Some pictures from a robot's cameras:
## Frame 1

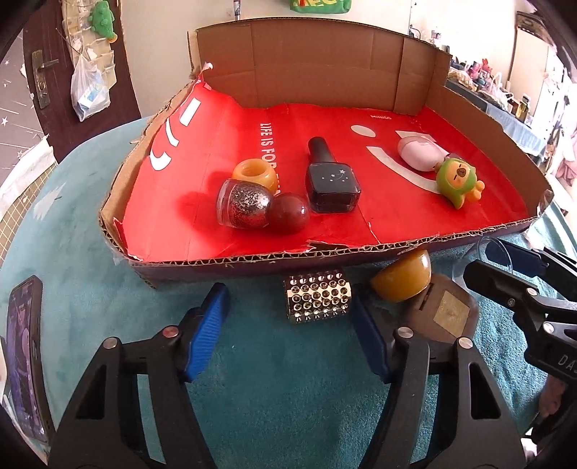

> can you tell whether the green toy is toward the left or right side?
Right.
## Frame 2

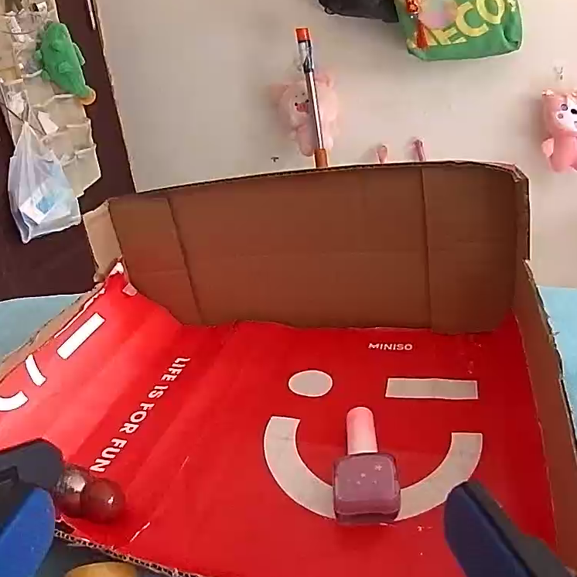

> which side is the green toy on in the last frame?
Left.
